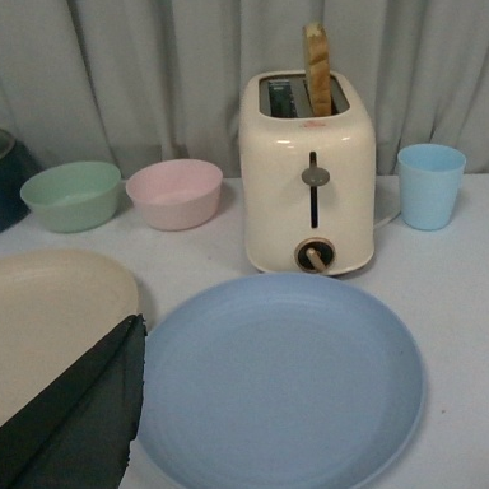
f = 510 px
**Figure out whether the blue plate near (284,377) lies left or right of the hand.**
left

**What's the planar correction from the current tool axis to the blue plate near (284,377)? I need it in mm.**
left 13 millimeters; down 259 millimeters

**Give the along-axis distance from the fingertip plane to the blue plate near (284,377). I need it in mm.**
211 millimeters

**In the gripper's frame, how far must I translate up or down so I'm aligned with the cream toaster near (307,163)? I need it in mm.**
down 124 millimeters

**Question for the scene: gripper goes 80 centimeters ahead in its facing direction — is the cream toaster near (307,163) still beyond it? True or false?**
false

